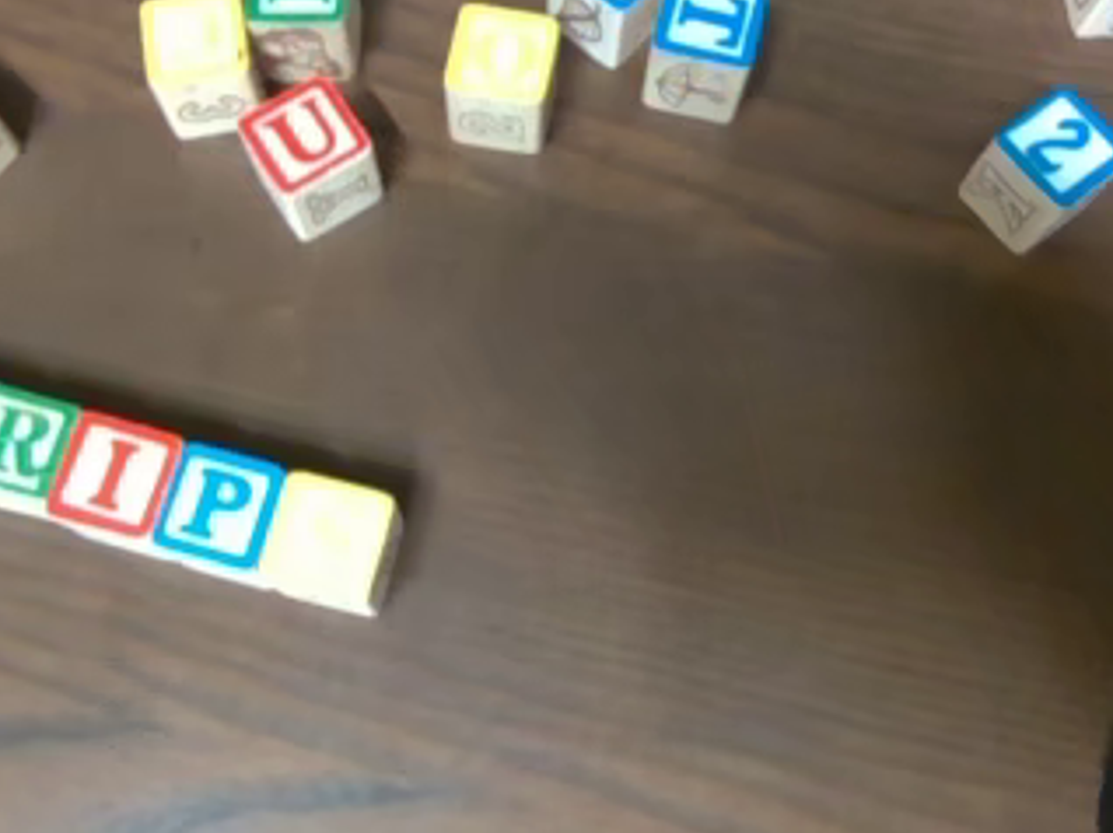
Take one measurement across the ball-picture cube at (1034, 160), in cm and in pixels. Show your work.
Physical size ≈ 3.1 cm
Edges: (1007, 131), (1081, 211)
Apparent size = √((1081 - 1007)² + (211 - 131)²) = 109 px
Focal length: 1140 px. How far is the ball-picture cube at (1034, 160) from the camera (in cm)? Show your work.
Distance from the camera = focal length · physical size / apparent size = 1140 · 3.1 / 109 = 32.4 cm
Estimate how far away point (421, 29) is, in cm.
36.8
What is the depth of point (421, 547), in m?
0.329
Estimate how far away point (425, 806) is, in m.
0.312
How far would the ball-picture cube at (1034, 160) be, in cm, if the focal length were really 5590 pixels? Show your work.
Distance from the camera = focal length · physical size / apparent size = 5590 · 3.1 / 109 = 159.0 cm
